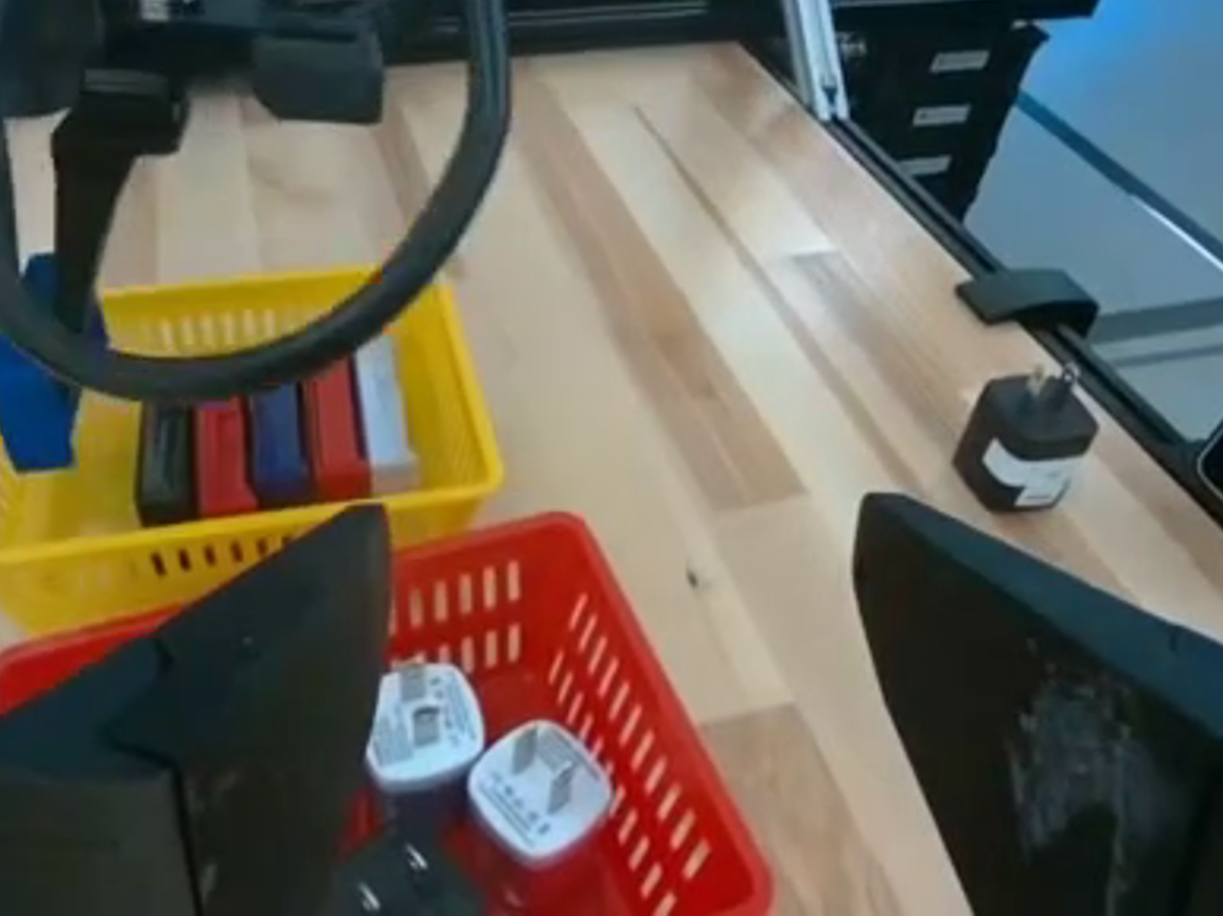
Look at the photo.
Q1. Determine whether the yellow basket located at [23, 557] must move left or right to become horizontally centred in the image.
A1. Right

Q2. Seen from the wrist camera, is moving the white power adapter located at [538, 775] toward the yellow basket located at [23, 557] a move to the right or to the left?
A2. Left

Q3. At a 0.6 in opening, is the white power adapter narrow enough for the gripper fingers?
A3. Nope

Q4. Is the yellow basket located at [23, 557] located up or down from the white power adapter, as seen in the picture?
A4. Up

